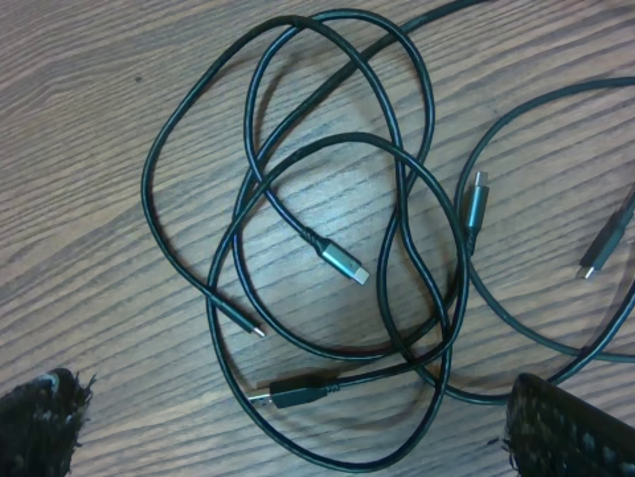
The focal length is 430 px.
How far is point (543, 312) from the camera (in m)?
0.224
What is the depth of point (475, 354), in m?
0.227
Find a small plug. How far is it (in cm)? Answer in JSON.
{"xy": [606, 240], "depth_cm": 21.7}
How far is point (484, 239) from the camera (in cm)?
23.0
